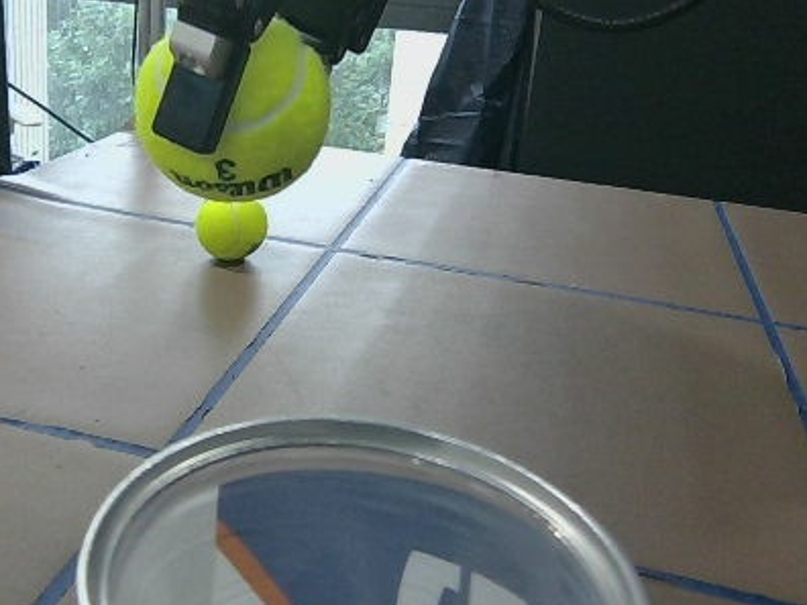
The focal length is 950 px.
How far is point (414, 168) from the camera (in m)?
1.272
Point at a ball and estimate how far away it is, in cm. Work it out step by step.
Pixel: (231, 227)
Endpoints: (196, 231), (265, 231)
Apparent span = 265 - 196 = 69 px
Physical span ≈ 6.4 cm
Distance = focal length · physical span / apparent span = 950 · 6.4 / 69 = 88.1 cm
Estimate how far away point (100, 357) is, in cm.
69.8
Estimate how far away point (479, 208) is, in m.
1.117
